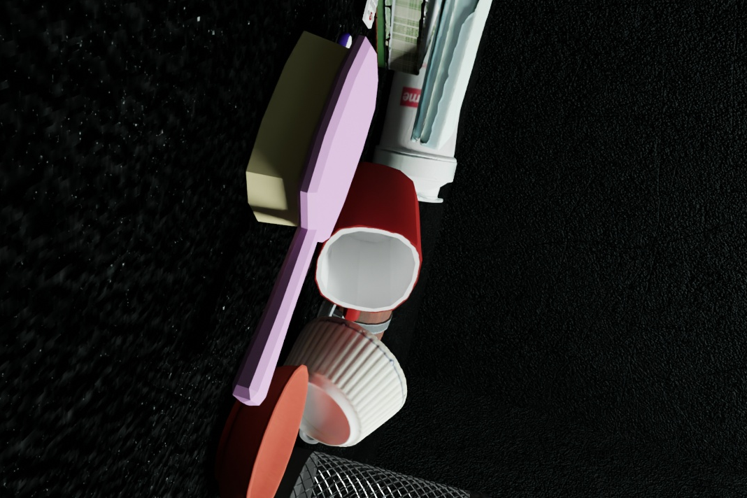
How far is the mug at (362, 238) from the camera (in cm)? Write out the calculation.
Edge pixels: (368, 162), (368, 312)
True size across the line of sight ≈ 12.6 cm
Apparent size = 312 - 162 = 150 px
Focal length ≈ 640 px
Distance from the camera = focal length · true size / apparent size = 640 · 12.6 / 150 = 53.8 cm
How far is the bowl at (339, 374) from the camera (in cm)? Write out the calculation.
Edge pixels: (342, 318), (342, 447)
True size across the line of sight ≈ 11.4 cm
Apparent size = 447 - 318 = 129 px
Distance from the camera = focal length · true size / apparent size = 640 · 11.4 / 129 = 56.6 cm
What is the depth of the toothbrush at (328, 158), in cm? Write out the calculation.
Edge pixels: (363, 44), (308, 241)
True size across the line of sight ≈ 15.2 cm
Apparent size = √((363 - 308)² + (241 - 44)²) = 205 px
Distance from the camera = focal length · true size / apparent size = 640 · 15.2 / 205 = 47.5 cm
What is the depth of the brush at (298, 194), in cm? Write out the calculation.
Edge pixels: (359, 36), (239, 402)
True size across the line of sight ≈ 23.0 cm
Apparent size = √((359 - 239)² + (402 - 36)²) = 385 px
Distance from the camera = focal length · true size / apparent size = 640 · 23.0 / 385 = 38.2 cm
